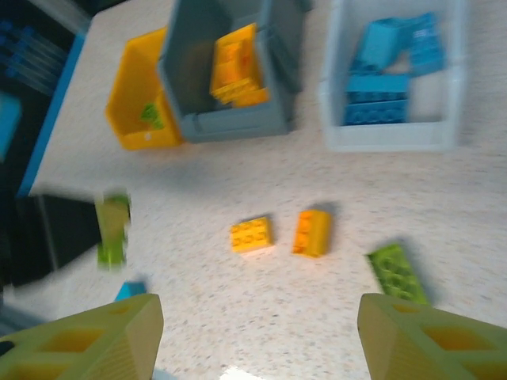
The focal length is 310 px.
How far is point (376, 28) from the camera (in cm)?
31.3
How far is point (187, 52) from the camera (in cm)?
41.8
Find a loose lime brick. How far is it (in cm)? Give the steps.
Pixel: (395, 274)
Edge pixels: (382, 287), (413, 271)
Apparent span = sqrt((413 - 382)^2 + (287 - 271)^2) = 35 px
Physical span ≈ 3.0 cm
Depth = focal length * physical span / apparent span = 310 * 3.0 / 35 = 26.6 cm
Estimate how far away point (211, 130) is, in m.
0.402
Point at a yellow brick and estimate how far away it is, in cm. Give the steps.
Pixel: (250, 233)
Edge pixels: (231, 240), (272, 229)
Apparent span = sqrt((272 - 231)^2 + (240 - 229)^2) = 42 px
Physical span ≈ 5.1 cm
Depth = focal length * physical span / apparent span = 310 * 5.1 / 42 = 37.6 cm
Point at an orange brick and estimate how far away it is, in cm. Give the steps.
Pixel: (310, 231)
Edge pixels: (309, 256), (318, 210)
Apparent span = sqrt((318 - 309)^2 + (256 - 210)^2) = 47 px
Physical span ≈ 4.9 cm
Depth = focal length * physical span / apparent span = 310 * 4.9 / 47 = 32.3 cm
